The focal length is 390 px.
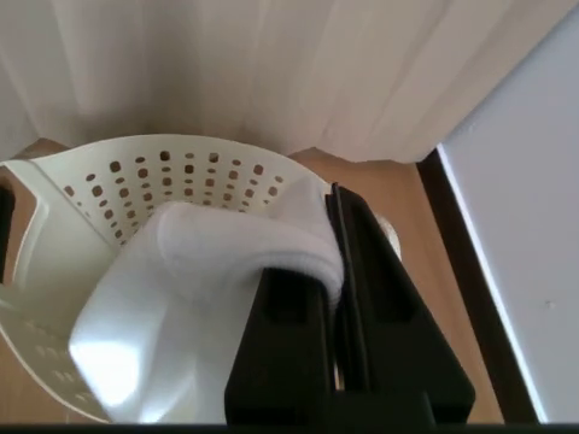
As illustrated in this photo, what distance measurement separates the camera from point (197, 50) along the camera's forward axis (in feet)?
2.032

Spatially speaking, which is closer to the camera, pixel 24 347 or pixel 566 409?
pixel 24 347

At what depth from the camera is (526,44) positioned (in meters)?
0.683

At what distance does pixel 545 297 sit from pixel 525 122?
0.321 meters

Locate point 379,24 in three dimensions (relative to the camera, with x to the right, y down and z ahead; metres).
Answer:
(0.147, -0.314, 0.636)

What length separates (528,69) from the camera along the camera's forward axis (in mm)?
684

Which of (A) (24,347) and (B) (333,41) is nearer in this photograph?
(A) (24,347)

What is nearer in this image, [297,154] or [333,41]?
[333,41]

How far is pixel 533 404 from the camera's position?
0.743 m

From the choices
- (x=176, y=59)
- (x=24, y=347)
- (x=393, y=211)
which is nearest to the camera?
(x=24, y=347)

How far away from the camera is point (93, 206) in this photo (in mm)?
558

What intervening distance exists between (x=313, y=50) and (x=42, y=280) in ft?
1.755

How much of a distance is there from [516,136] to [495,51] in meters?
0.163

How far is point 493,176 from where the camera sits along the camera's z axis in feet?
2.562

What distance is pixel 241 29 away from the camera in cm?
60.8

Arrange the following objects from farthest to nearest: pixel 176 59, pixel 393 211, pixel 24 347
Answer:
pixel 393 211, pixel 176 59, pixel 24 347

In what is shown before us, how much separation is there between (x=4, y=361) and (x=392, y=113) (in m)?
0.845

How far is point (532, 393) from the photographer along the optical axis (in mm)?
747

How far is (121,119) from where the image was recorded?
2.454 ft

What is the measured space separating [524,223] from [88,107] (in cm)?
82.8

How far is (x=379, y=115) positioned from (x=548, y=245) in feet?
1.370

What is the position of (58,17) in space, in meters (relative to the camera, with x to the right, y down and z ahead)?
(-0.314, -0.272, 0.533)

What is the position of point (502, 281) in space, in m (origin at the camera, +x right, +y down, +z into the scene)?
(0.434, 0.132, 0.785)
